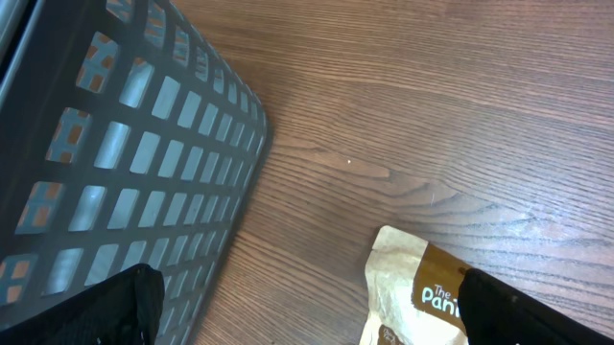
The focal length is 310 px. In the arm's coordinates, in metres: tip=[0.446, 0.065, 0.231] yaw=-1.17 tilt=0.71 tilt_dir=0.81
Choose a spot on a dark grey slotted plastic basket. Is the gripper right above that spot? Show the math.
Dark grey slotted plastic basket: at (137, 133)
Spot straight below the gripper: (378, 248)
Error right in the image ≈ -0.113 m
Error up in the image ≈ 0.070 m
Image right, in the arm's axes = (cos(yaw), sin(yaw)) = (cos(-1.17), sin(-1.17)) = (0.390, -0.921)
Image up, in the arm's axes = (-sin(yaw), cos(yaw)) = (0.921, 0.390)
Move = error right × image right + error up × image up = -0.113 × (0.390, -0.921) + 0.070 × (0.921, 0.390) = (0.020, 0.131) m
New position = tip + move = (0.446, 0.065) + (0.020, 0.131) = (0.466, 0.196) m
Distance to move = √(0.020² + 0.131²) = 0.133 m
Lined up (within 0.02 m)? 0.133 ≥ 0.02, so no
